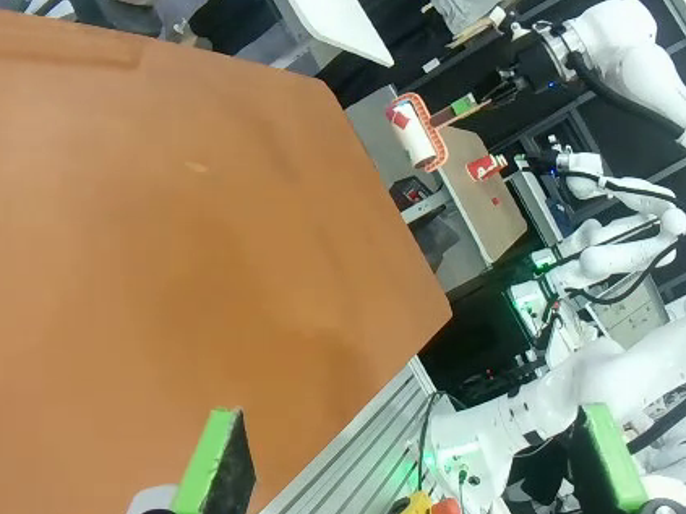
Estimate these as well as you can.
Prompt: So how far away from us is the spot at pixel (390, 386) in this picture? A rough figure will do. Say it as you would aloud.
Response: one hundred six centimetres

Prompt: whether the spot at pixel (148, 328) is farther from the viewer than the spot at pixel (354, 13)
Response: no

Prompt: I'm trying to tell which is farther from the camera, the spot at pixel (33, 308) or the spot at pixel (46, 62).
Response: the spot at pixel (46, 62)

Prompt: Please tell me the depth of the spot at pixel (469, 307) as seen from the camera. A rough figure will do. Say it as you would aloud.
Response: two hundred twenty-eight centimetres

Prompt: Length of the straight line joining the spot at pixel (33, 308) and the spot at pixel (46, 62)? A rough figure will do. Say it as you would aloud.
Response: twenty-seven centimetres

